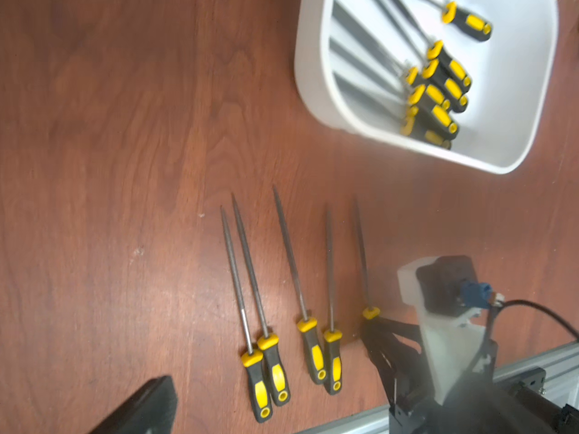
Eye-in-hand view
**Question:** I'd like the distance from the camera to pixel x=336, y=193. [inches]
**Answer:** approximately 10.7 in

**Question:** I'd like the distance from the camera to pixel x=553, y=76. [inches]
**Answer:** approximately 15.1 in

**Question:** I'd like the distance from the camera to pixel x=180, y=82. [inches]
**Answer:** approximately 8.1 in

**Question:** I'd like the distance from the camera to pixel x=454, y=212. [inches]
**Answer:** approximately 13.6 in

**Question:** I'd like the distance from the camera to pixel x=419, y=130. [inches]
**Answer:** approximately 11.1 in

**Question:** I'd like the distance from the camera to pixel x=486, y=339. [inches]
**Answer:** approximately 8.2 in

